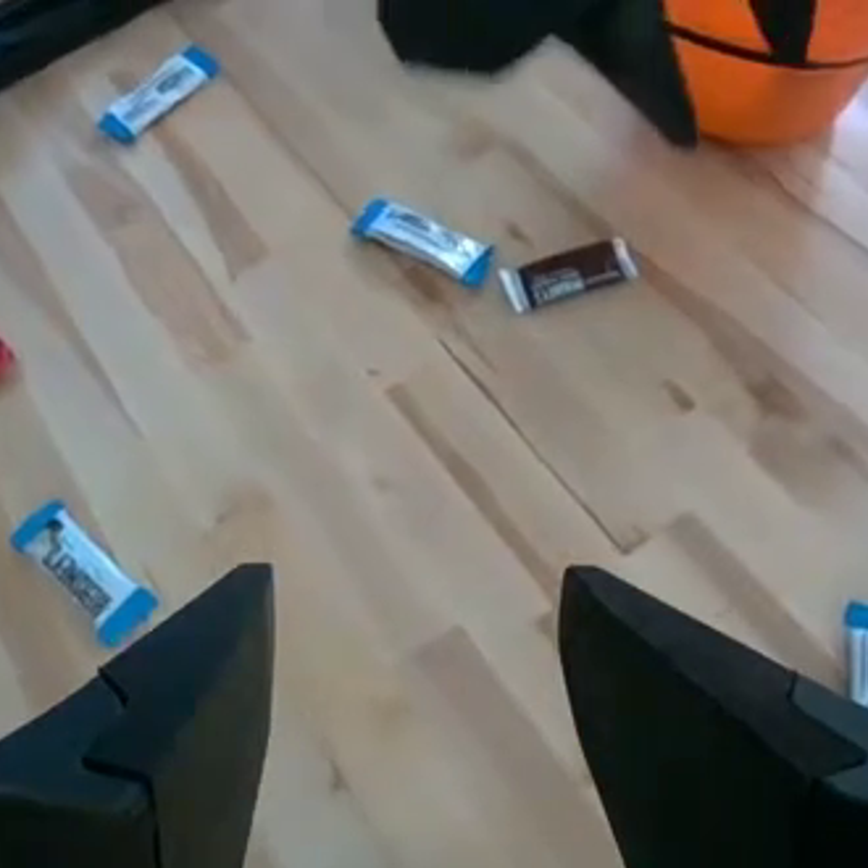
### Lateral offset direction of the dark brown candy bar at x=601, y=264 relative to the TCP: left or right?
right

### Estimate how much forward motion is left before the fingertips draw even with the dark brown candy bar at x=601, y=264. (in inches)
approximately 16.6 inches

